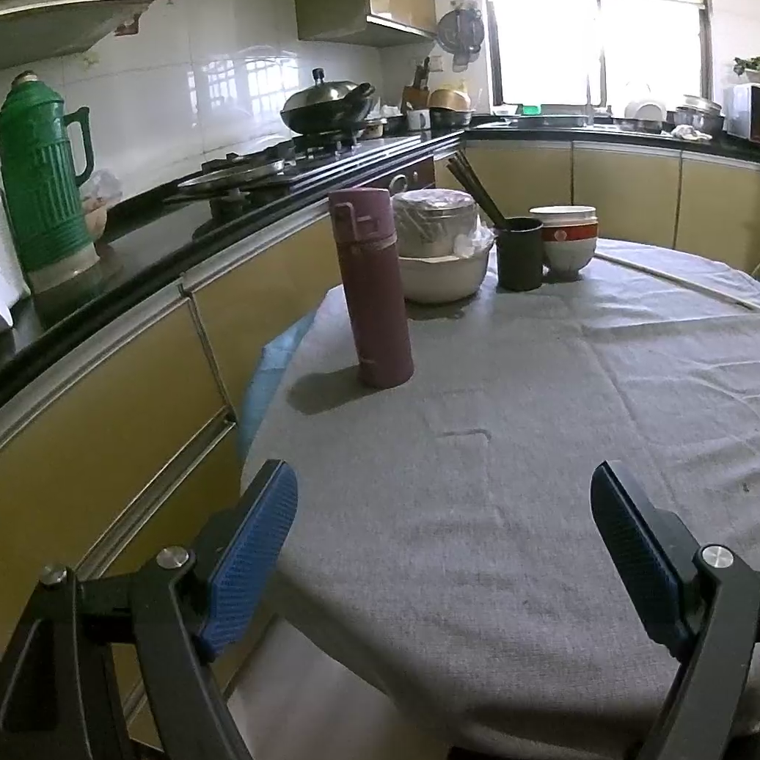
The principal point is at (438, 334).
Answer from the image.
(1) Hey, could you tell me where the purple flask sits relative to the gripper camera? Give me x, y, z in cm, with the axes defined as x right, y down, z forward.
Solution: (-6.9, -5.7, 45.6)
